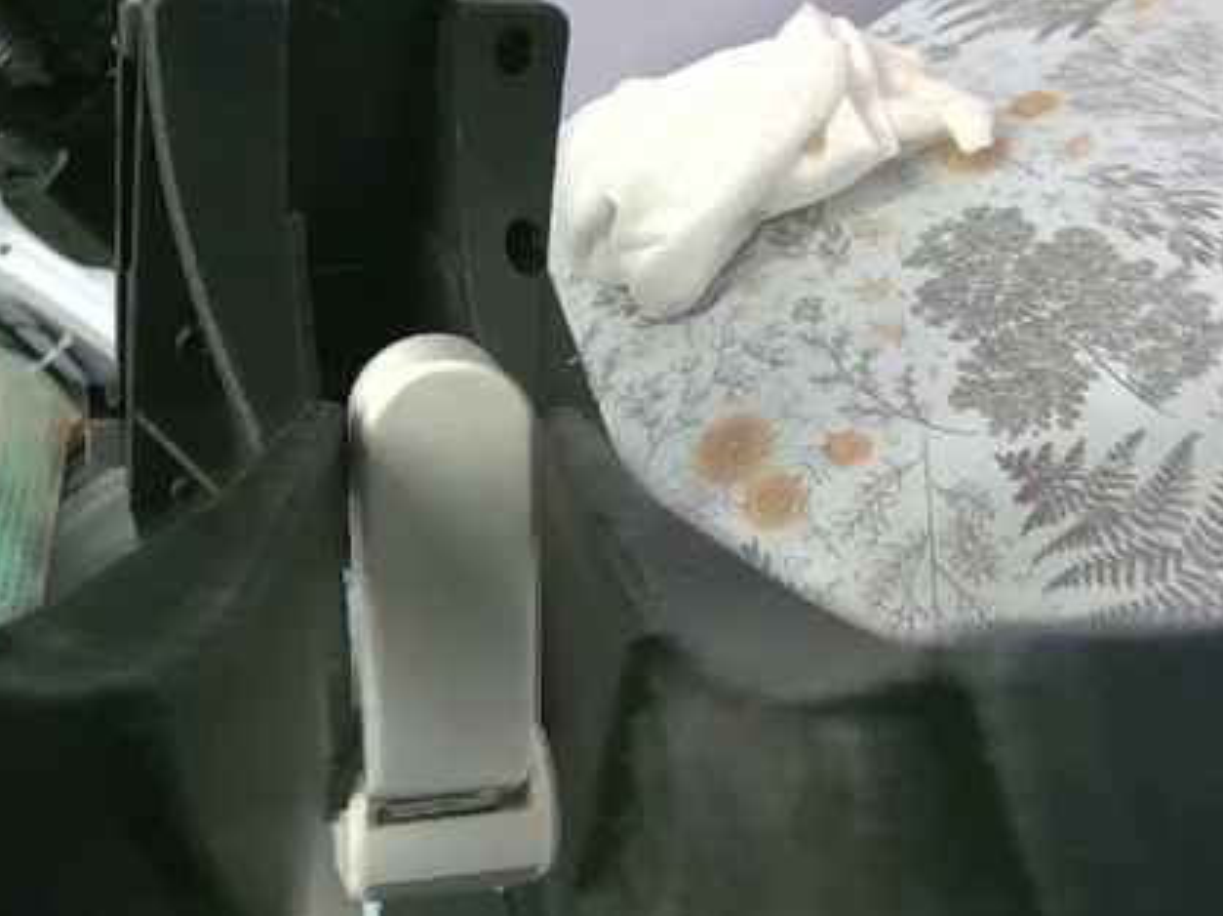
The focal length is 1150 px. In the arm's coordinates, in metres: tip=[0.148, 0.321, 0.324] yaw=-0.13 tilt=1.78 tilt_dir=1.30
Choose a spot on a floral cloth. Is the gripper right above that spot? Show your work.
Floral cloth: at (1048, 378)
Spot straight below the gripper: (438, 434)
Offset right in the image ≈ 0.095 m
Offset up in the image ≈ 0.252 m
Image right, in the arm's axes = (cos(yaw), sin(yaw)) = (cos(-0.13), sin(-0.13)) = (0.992, -0.130)
Image up, in the arm's axes = (-sin(yaw), cos(yaw)) = (0.130, 0.992)
Move = offset right × image right + offset up × image up = 0.095 × (0.992, -0.130) + 0.252 × (0.130, 0.992) = (0.127, 0.238) m
New position = tip + move = (0.148, 0.321) + (0.127, 0.238) = (0.275, 0.559) m
Distance to move = √(0.127² + 0.238²) = 0.270 m
Lined up (within 0.02 m)? 0.270 ≥ 0.02, so no
